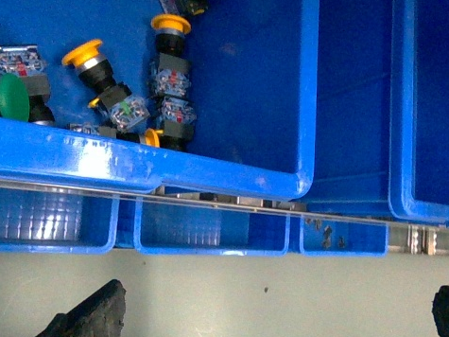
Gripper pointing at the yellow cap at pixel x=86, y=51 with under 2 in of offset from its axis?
No

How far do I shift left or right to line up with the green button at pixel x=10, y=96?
Left: 6.7 in

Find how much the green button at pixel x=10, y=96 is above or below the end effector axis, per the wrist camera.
Up: 0.3 in

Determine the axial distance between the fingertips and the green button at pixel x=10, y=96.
Approx. 7.5 in

